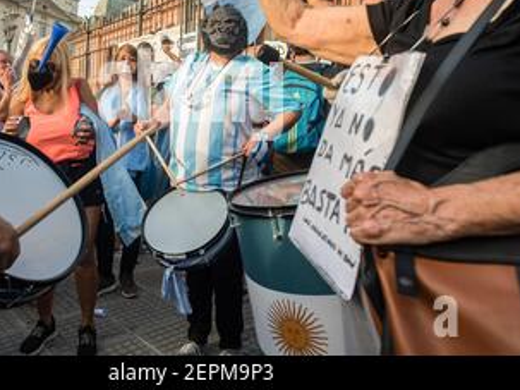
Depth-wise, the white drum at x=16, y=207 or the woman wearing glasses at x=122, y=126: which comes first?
white drum
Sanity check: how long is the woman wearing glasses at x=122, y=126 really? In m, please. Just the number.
1.57
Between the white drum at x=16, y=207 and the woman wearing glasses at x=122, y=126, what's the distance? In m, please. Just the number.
2.64
